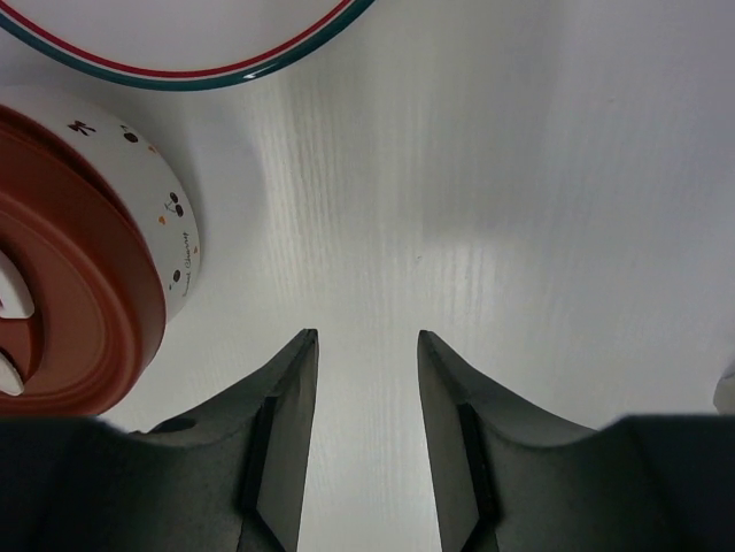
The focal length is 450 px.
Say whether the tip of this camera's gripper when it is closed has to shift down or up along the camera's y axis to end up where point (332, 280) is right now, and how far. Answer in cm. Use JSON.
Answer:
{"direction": "up", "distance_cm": 2.0}

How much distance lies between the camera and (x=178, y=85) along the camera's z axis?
0.145 metres

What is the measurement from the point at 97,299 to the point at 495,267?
143 millimetres

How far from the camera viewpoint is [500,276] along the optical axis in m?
0.184

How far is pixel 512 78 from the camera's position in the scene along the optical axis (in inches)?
5.87

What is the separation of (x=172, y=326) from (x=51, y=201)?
106 mm

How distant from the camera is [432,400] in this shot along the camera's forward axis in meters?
0.117

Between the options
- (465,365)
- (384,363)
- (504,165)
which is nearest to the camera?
(465,365)

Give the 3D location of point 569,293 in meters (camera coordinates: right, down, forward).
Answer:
(0.080, 0.005, 0.183)

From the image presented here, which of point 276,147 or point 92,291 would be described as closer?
point 92,291

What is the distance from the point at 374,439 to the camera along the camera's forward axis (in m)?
0.243

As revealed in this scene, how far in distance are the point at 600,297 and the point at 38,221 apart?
7.76 inches

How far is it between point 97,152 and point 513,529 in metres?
0.169

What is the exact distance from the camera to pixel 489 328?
0.197 m

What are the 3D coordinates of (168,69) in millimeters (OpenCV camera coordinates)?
(-67, -69, 146)

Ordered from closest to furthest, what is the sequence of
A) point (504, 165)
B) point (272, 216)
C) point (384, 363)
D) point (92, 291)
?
1. point (92, 291)
2. point (504, 165)
3. point (272, 216)
4. point (384, 363)

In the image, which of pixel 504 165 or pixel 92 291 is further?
pixel 504 165

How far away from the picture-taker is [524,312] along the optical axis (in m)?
0.190

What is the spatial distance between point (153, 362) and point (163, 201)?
11.0 centimetres

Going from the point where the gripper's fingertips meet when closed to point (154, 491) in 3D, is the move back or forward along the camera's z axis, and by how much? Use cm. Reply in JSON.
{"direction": "back", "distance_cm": 10.4}

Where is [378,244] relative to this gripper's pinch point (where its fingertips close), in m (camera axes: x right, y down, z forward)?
(0.004, -0.034, 0.038)

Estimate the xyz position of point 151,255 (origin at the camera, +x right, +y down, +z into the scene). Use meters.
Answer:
(-0.081, -0.009, 0.164)

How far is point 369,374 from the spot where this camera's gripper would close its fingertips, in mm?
77

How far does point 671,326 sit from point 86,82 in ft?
0.831

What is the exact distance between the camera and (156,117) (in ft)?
0.581

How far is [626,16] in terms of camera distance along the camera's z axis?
0.445 ft

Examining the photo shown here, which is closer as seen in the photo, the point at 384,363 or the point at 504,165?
the point at 504,165
